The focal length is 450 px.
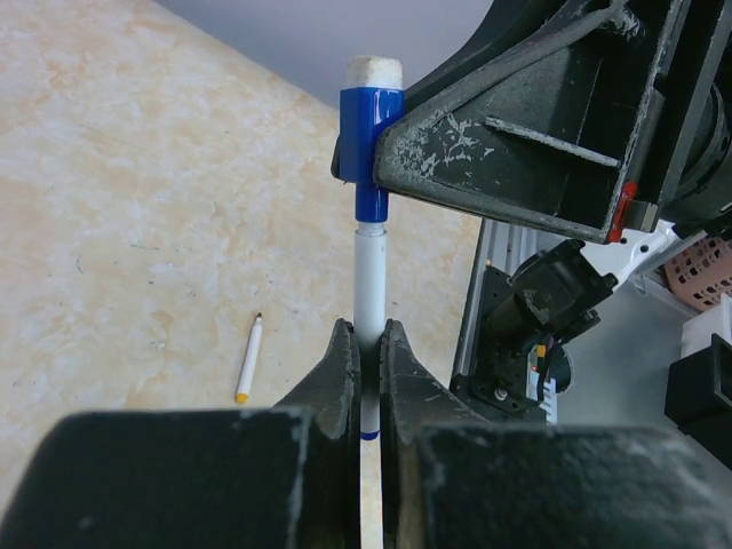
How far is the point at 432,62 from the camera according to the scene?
2.104ft

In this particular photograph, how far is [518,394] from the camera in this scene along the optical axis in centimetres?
49.0

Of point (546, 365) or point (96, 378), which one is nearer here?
point (96, 378)

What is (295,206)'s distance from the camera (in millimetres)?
525

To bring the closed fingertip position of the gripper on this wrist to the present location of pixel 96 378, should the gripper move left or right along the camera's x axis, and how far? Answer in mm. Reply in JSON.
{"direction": "left", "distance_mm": 210}

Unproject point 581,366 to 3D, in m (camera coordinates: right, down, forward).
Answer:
(0.271, 0.118, 0.573)

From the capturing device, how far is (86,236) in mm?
395

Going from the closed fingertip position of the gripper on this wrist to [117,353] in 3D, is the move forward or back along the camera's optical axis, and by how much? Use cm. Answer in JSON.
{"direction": "forward", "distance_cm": 20.2}

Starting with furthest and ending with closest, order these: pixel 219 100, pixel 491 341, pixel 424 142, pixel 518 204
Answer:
pixel 219 100
pixel 491 341
pixel 518 204
pixel 424 142

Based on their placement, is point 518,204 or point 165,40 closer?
point 518,204

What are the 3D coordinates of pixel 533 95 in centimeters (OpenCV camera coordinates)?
(4.6, -5.1, 12.6)

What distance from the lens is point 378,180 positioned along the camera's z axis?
0.106 metres

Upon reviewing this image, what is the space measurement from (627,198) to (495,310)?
39.1 centimetres

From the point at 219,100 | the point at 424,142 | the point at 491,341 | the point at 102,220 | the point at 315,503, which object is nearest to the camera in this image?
the point at 315,503

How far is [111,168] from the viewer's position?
44.7 cm

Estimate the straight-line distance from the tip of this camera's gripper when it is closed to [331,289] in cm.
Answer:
33.1

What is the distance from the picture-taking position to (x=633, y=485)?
3.1cm

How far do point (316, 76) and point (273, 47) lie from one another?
0.249ft

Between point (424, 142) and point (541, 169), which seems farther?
point (541, 169)

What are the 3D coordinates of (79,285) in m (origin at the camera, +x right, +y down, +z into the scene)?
(-0.244, 0.008, 0.369)

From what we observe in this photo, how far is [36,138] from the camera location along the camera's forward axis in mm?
428

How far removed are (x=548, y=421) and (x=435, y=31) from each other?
525mm

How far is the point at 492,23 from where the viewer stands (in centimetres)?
15.2

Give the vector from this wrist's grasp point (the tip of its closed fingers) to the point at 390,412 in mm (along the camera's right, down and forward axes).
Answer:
(2, 5, -70)

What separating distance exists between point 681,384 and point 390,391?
2.169 ft

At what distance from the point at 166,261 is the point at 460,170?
0.367 meters

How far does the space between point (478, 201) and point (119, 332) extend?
0.343 meters
